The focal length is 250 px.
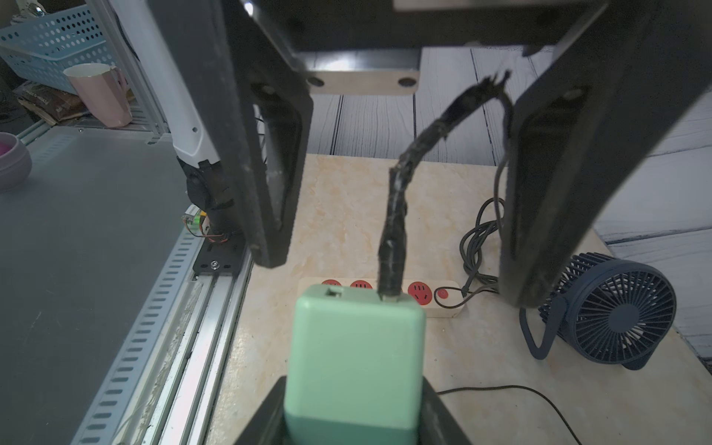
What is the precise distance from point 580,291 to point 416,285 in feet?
0.638

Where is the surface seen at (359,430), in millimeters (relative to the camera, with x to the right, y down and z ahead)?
(2, 53, 73)

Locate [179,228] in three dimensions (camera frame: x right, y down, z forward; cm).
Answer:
(-31.2, -1.6, 44.9)

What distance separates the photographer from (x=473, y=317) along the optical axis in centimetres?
38.6

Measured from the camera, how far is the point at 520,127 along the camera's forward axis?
88 millimetres

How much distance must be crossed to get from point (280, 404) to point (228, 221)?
1.290 feet

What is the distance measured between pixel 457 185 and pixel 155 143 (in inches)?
28.72

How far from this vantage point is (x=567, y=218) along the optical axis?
6.2cm

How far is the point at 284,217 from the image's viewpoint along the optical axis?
9.0cm

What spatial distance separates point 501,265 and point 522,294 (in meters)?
0.017

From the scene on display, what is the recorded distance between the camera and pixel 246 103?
0.198 ft

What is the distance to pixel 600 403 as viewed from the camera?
323 millimetres

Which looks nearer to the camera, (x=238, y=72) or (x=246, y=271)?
(x=238, y=72)

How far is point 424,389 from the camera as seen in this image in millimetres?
82

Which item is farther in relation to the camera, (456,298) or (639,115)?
(456,298)

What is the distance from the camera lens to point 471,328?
374 mm

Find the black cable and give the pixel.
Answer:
(394, 238)

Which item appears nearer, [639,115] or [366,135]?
[639,115]
